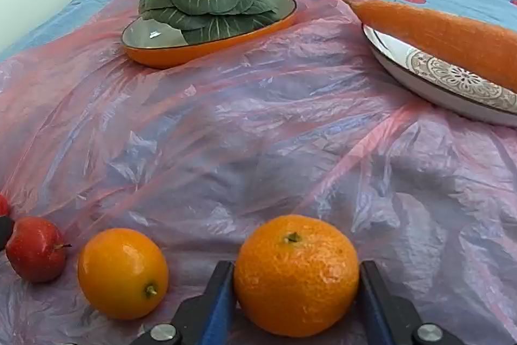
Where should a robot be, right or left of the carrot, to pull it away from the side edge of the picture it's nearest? left
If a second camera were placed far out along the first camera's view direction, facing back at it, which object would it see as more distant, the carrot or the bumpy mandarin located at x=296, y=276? the bumpy mandarin
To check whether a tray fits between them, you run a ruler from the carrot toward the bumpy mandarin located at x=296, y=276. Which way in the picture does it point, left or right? left
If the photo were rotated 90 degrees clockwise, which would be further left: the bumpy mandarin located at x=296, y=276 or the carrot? the bumpy mandarin
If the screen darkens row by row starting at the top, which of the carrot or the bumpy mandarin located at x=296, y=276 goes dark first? the carrot
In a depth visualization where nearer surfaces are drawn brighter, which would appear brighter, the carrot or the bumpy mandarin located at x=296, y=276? the bumpy mandarin
